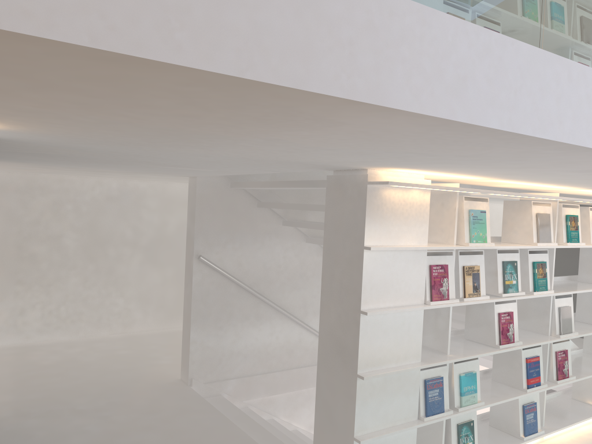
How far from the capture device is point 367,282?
2.63 m

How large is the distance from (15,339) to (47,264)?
0.84m

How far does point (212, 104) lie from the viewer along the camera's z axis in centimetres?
108

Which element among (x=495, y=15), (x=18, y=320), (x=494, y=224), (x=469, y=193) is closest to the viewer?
(x=495, y=15)

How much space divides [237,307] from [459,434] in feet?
7.45

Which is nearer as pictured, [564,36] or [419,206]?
[564,36]

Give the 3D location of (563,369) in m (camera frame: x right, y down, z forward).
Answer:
(1.94, 1.07, 3.72)

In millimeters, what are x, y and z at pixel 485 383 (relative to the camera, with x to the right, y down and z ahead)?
(1324, 1127, 3575)

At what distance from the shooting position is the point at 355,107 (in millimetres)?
1041

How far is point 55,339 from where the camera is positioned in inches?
223

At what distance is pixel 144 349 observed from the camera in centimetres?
549

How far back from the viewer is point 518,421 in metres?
3.48

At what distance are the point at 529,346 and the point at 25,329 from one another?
16.2 feet

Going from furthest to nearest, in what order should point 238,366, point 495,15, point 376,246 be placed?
1. point 238,366
2. point 376,246
3. point 495,15

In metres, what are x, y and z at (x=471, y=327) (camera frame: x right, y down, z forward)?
(1.17, 0.70, 3.41)

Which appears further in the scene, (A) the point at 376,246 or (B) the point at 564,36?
(A) the point at 376,246

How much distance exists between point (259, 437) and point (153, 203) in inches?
131

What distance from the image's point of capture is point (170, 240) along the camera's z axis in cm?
634

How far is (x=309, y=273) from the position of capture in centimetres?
514

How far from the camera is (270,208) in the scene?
4.85 meters

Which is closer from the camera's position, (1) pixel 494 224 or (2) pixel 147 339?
(2) pixel 147 339

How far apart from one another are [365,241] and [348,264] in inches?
7.0

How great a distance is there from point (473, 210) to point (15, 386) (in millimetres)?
3885
